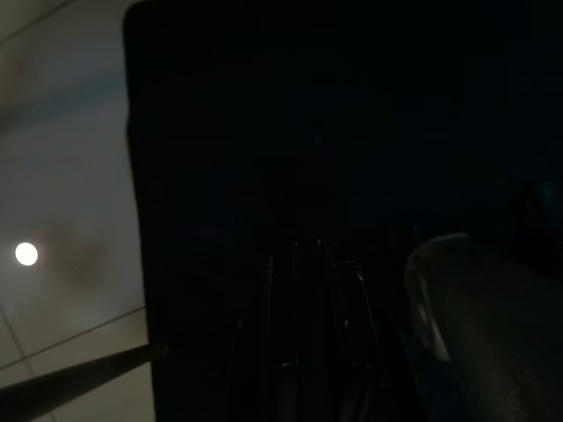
**Any idea how far the surface at (x=137, y=150) is from the surface at (x=35, y=335)? Tell me briefly.**
Straight-line distance, the surface at (x=137, y=150) to the surface at (x=35, y=335): 47.8cm.

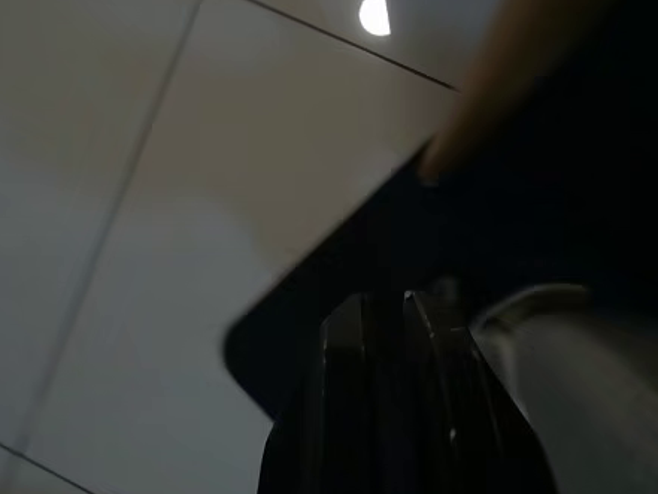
**Any idea how far the surface at (x=314, y=269) is from the surface at (x=342, y=221)? Tell me briefly.**
Straight-line distance, the surface at (x=314, y=269) to the surface at (x=342, y=221): 5.8cm.

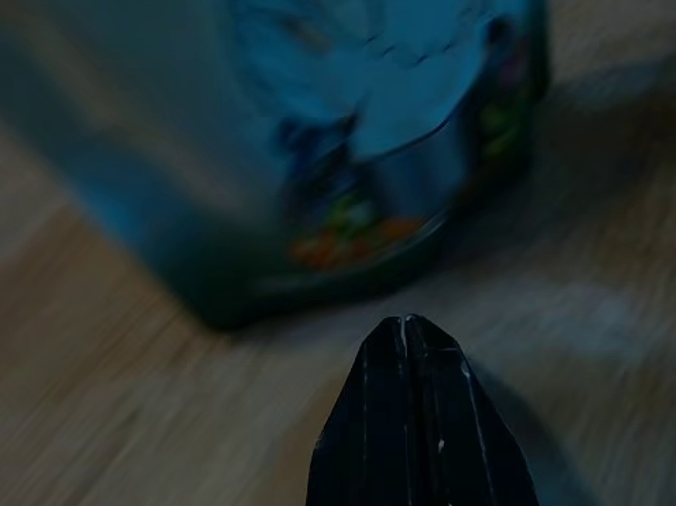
**Any idea how far the surface at (x=206, y=475) is from the surface at (x=654, y=176)? Tell me briefly.**
Straight-line distance, the surface at (x=206, y=475) to the surface at (x=654, y=176): 12.3cm.

